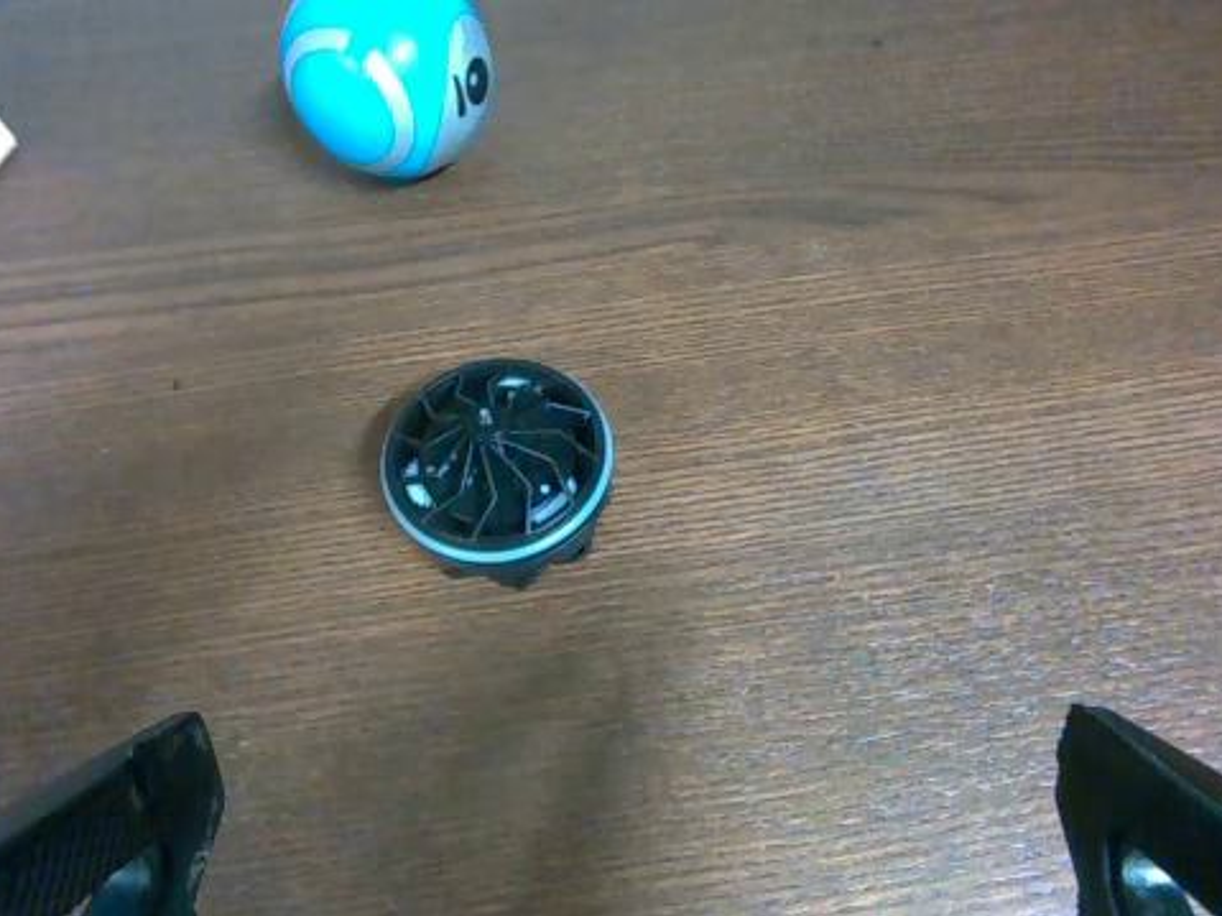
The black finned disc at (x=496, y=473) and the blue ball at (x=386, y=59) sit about 11.9 centimeters from each other.
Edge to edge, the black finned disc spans 5.2 centimeters.
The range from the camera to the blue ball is 21.9 centimeters.
